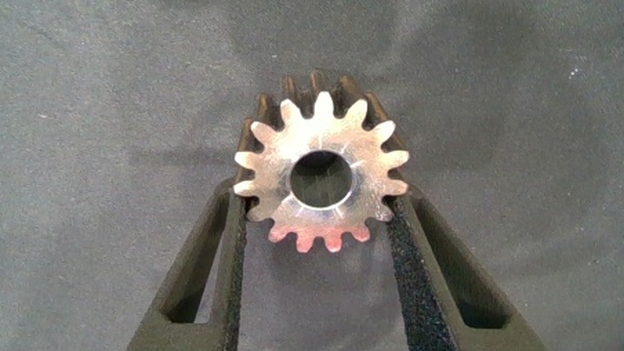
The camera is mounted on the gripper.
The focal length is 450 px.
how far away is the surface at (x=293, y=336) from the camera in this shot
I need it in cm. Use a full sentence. Measured from the camera, the surface at (x=293, y=336) is 16.8 centimeters away.
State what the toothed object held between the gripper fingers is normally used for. It is normally used to transmit rotation and torque by meshing with other toothed parts in a machine.
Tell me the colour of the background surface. The background surface is grey.
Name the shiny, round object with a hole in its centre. A metal spur gear.
